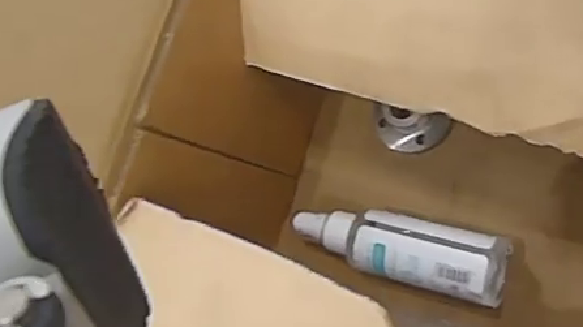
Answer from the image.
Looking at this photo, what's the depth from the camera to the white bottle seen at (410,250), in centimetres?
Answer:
36.9 cm
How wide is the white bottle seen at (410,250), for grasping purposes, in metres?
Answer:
0.040 m
